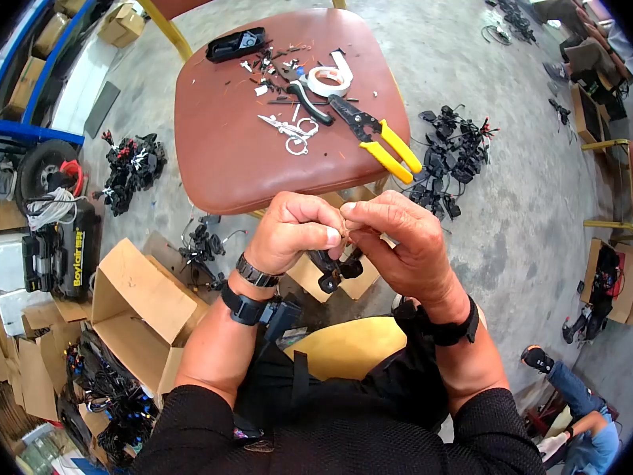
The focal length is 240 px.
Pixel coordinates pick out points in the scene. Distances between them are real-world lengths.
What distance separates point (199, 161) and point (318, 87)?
0.218 meters

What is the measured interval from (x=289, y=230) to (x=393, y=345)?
44.0 centimetres

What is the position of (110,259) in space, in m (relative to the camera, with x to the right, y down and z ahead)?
(-0.688, 0.069, 0.594)

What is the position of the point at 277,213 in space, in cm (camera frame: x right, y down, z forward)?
(-4.0, -2.5, 24.6)

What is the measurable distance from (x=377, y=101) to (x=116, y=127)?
1.268 meters

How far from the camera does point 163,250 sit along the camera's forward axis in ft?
2.797

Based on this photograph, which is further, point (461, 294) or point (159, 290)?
point (159, 290)

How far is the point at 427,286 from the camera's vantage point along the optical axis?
0.707 ft

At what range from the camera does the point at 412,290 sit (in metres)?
0.223

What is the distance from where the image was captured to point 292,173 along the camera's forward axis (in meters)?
0.332

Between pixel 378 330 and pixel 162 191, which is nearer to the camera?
pixel 378 330

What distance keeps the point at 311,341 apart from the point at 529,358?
1.113 metres

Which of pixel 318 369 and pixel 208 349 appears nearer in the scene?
pixel 208 349

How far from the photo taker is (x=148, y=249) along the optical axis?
2.826 ft

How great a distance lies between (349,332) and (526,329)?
0.911 metres

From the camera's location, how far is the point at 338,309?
2.624ft

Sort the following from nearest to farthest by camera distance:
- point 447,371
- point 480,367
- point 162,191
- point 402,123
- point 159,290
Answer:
1. point 480,367
2. point 447,371
3. point 402,123
4. point 159,290
5. point 162,191

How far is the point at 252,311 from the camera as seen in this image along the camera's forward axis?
274mm

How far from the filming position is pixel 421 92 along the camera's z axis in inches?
27.90

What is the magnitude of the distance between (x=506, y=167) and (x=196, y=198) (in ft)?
3.286

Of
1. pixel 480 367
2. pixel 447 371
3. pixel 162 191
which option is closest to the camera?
pixel 480 367

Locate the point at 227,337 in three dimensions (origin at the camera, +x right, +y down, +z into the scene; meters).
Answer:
(-0.110, 0.124, 0.270)

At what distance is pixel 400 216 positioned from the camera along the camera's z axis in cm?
18.9
